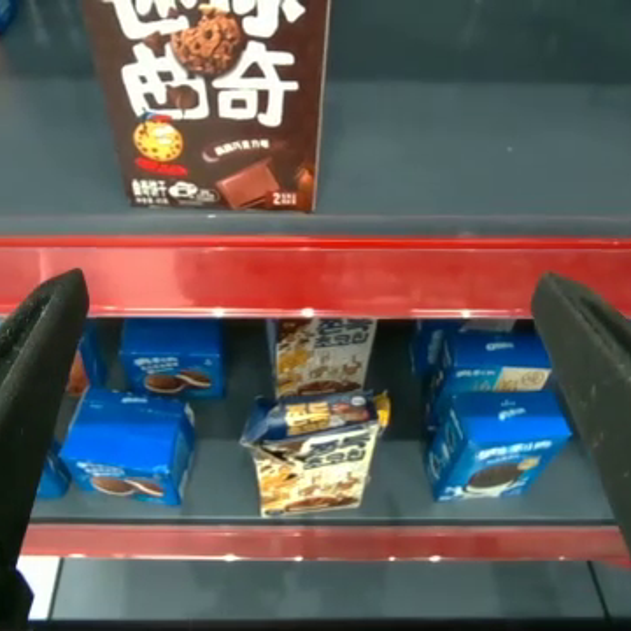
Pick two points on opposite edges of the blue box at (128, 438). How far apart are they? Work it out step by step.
Physical span ~ 10.8 cm
Endpoints: (118, 495), (137, 395)
Span in the image = sqrt((137 - 118)**2 + (495 - 395)**2) = 102 px
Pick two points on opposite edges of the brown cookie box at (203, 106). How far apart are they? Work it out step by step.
Physical span ~ 8.5 cm
Endpoints: (107, 106), (319, 106)
Span in the image = 319 - 107 = 212 px
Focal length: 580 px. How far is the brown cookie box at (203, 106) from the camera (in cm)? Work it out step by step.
Distance = focal length * physical span / span in the image = 580 * 8.5 / 212 = 23.3 cm
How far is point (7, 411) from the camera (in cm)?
8.9
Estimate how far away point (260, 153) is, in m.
0.242
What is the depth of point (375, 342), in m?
0.719
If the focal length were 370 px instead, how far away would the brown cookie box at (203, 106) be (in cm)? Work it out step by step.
Distance = focal length * physical span / span in the image = 370 * 8.5 / 212 = 14.8 cm
